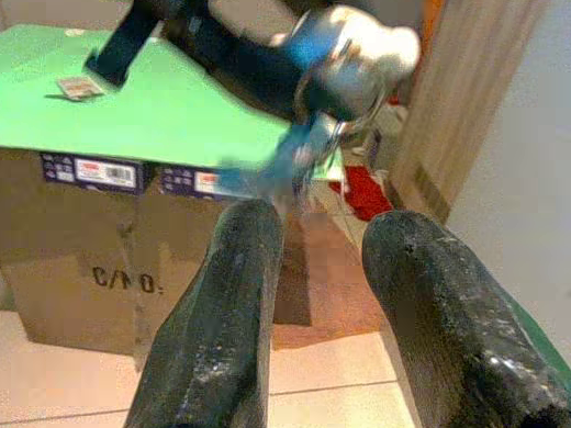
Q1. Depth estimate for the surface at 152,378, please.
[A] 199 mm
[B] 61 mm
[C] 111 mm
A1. B

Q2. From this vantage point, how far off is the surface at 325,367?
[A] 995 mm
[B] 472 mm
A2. A

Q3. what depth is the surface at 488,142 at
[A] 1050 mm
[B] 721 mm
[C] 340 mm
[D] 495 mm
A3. B

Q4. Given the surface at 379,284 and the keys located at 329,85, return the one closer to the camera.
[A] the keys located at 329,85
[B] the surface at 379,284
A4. B

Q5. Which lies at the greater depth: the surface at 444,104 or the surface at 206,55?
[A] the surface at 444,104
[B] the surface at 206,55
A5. A

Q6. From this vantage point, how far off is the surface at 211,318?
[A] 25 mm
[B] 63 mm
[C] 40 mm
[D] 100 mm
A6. B

